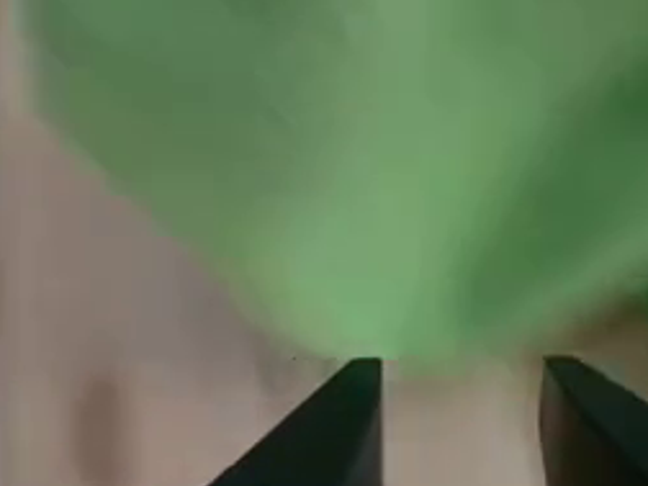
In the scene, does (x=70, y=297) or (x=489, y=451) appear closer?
(x=489, y=451)

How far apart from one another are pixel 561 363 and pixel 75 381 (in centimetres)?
16.9

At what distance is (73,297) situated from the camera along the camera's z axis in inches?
9.70

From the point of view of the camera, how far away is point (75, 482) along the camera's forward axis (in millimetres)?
225

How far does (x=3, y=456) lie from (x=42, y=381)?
0.072 ft

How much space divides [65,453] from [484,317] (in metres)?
0.121

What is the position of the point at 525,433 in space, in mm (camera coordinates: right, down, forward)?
(50, 47, 202)

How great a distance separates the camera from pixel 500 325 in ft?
0.613

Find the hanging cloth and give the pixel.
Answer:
[507, 68]

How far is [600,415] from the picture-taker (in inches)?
3.29

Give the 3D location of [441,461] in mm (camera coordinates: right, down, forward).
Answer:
(29, 54, 204)

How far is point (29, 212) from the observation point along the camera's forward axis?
0.260 meters

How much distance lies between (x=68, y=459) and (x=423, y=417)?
97 mm

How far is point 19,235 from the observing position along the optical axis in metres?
0.258

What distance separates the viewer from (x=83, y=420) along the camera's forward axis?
231 mm

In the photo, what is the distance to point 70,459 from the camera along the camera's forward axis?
0.228m
